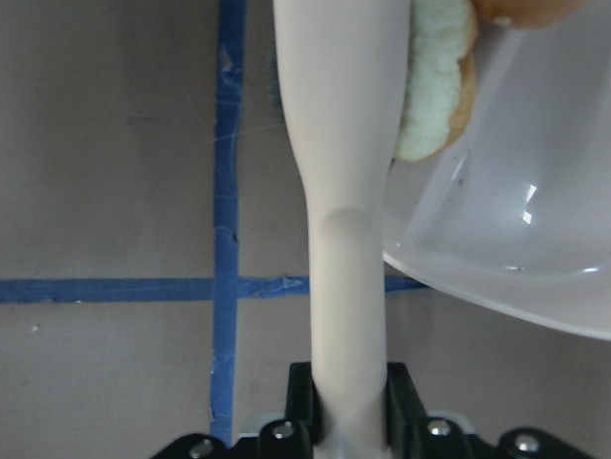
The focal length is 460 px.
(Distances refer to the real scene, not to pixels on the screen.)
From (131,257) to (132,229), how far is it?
0.038ft

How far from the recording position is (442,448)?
0.10 metres

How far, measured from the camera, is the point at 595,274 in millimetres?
219

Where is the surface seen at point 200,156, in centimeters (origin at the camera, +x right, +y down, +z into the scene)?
(-4.1, -2.9, 18.2)

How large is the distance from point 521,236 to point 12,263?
0.22m

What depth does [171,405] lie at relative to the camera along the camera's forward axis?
0.669ft

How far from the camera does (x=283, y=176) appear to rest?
0.620 feet

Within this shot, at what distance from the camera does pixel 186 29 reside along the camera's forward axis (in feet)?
0.56

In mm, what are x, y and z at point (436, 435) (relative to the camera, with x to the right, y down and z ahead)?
(32, 50, 109)

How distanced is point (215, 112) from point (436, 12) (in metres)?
0.09

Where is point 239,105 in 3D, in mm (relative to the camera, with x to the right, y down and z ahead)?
(-26, -49, 180)

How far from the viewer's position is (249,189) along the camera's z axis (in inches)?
7.40

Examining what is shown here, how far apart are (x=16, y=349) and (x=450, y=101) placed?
0.629ft

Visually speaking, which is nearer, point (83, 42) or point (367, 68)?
point (367, 68)

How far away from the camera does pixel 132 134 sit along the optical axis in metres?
0.18

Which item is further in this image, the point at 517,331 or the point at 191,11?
the point at 517,331

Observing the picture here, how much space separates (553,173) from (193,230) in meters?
0.16

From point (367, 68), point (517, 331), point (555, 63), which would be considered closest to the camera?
point (367, 68)

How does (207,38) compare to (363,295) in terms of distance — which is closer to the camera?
(363,295)

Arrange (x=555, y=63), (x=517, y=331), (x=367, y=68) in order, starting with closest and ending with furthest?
(x=367, y=68), (x=555, y=63), (x=517, y=331)

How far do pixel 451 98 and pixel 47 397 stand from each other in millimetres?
198

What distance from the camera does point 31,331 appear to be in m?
0.19

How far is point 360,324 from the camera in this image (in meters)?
0.14
